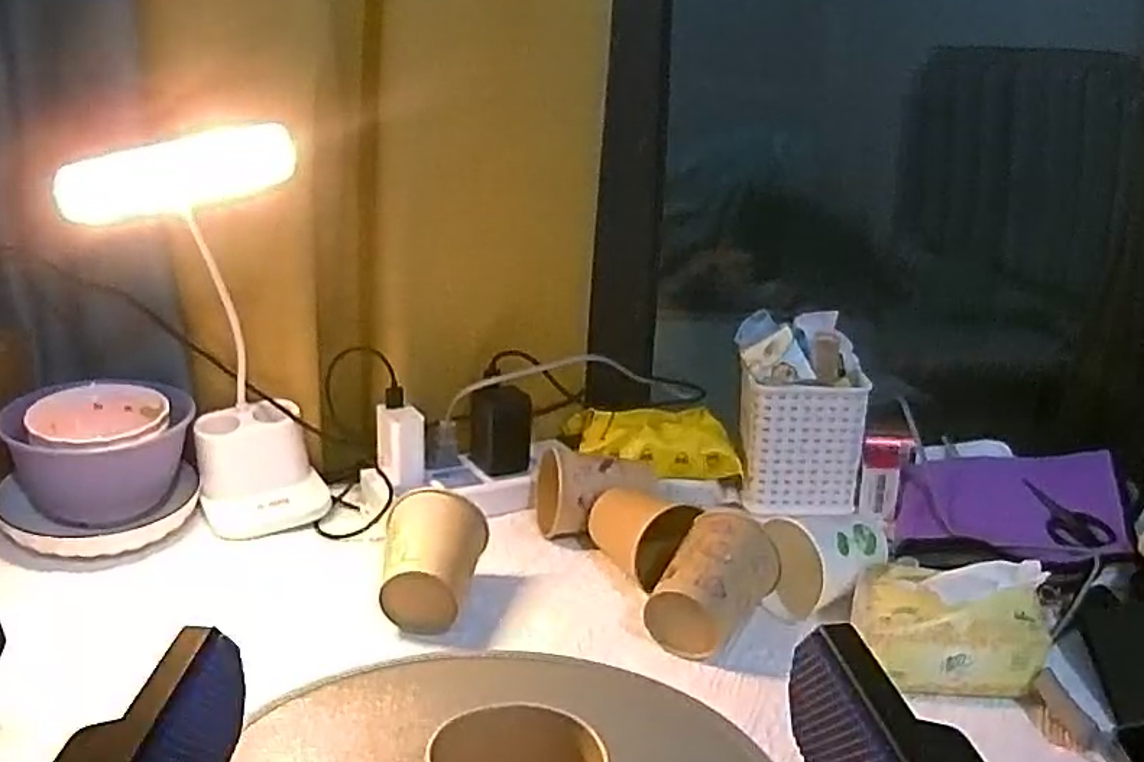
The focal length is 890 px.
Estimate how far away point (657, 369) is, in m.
0.850
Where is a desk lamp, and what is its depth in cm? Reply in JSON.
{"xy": [255, 476], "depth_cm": 71.1}
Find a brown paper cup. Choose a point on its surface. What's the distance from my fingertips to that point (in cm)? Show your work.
Where the fingertips would meet: at (521, 641), depth ≈ 12.9 cm
Brown paper cup: at (729, 561), depth ≈ 54.6 cm
Ahead = object depth - fingertip depth = 54.6 - 12.9 = 41.7 cm
Right of the fingertips ≈ 13.5 cm
Down from the fingertips ≈ 6.8 cm
Distance = √(ahead² + right² + down²) = √(41.7² + 13.5² + 6.8²) = 44.4 cm
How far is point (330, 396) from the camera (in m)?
0.749
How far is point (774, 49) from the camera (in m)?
0.798
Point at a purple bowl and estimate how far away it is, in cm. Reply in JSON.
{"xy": [110, 483], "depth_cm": 62.2}
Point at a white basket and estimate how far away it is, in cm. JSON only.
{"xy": [801, 431], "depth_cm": 70.2}
